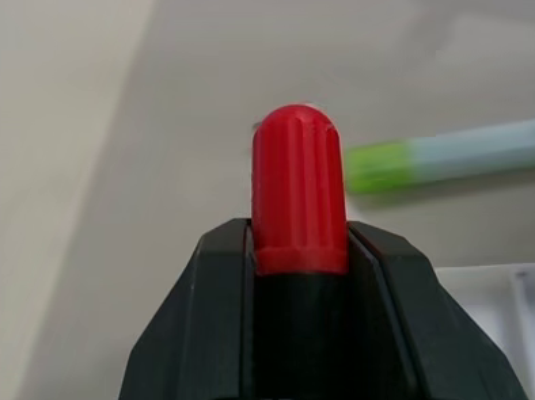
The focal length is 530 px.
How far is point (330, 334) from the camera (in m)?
0.082
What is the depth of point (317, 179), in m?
0.094
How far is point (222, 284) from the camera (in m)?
0.073
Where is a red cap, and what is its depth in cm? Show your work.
Pixel: (299, 214)
Opposite edges: (252, 190), (342, 188)
Apparent size = sqrt((342 - 252)**2 + (190 - 188)**2) = 90 px
Actual size ~ 1.6 cm
Depth = focal length * actual size / apparent size = 530 * 1.6 / 90 = 9.4 cm
